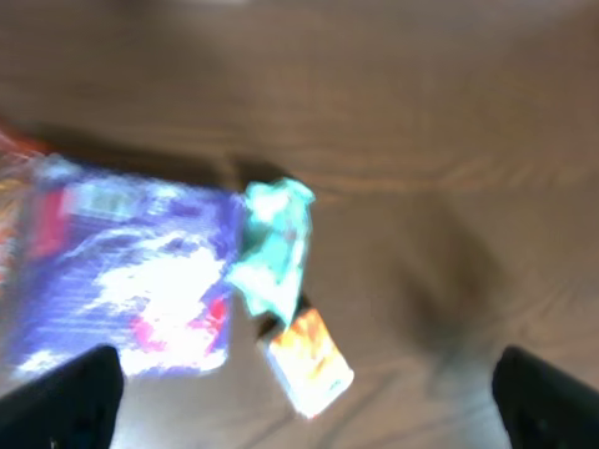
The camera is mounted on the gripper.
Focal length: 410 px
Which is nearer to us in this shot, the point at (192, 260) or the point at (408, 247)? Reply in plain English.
The point at (192, 260).
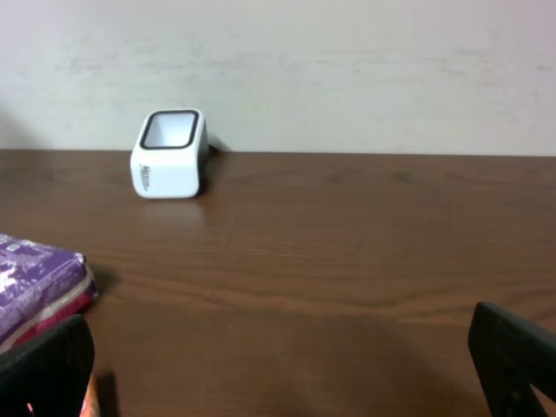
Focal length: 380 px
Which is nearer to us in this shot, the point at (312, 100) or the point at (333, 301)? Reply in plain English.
The point at (333, 301).
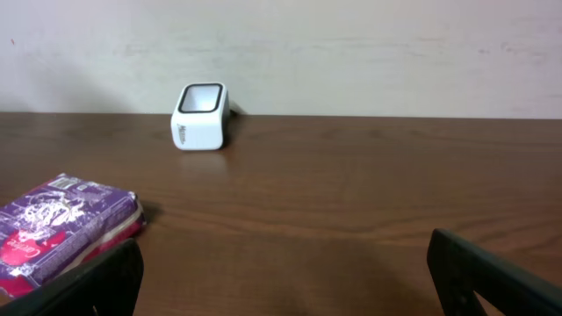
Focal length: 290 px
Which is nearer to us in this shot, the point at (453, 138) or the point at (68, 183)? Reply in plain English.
The point at (68, 183).
